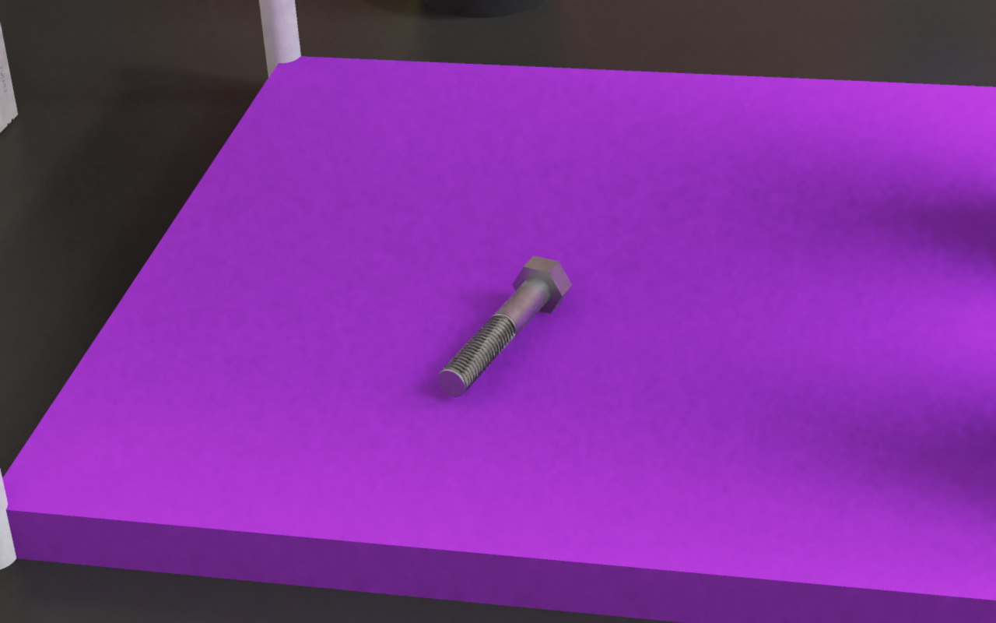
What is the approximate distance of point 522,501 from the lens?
19.23 inches

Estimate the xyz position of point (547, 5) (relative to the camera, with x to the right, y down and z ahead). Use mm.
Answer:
(17, -106, 751)

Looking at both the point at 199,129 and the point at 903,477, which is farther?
the point at 199,129

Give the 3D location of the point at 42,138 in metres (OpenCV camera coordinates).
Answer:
(-0.145, -0.055, 0.685)

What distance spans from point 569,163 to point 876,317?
11.7 cm

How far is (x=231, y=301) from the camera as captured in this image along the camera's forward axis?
1.864ft

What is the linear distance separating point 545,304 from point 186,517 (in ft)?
0.378

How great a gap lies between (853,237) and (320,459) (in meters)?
0.164

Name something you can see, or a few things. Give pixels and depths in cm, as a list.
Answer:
- bolt (508,321): 53.6 cm

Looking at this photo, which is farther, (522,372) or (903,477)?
(522,372)

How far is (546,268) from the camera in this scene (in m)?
0.550

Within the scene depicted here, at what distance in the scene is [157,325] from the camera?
0.560 metres

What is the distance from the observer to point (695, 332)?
1.783ft

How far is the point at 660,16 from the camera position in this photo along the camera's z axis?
2.420ft

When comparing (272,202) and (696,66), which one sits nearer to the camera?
(272,202)

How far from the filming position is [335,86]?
67.3 centimetres

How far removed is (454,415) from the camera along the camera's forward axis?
518 mm

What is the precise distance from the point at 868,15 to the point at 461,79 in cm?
15.0
